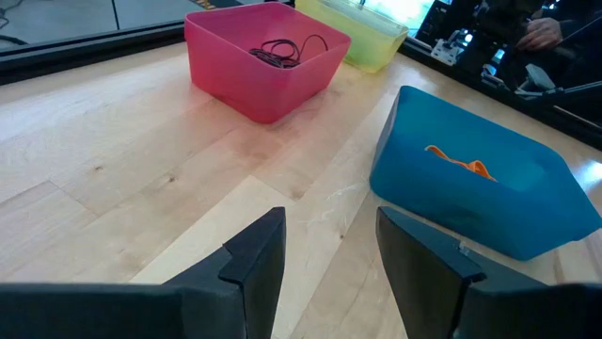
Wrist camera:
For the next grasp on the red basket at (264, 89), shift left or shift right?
left

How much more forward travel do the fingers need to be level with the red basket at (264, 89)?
approximately 7.9 in

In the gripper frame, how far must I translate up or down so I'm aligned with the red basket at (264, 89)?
up: 1.2 in

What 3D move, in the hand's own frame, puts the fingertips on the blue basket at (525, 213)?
right: 6.7 in; down: 2.3 in; forward: 4.9 in

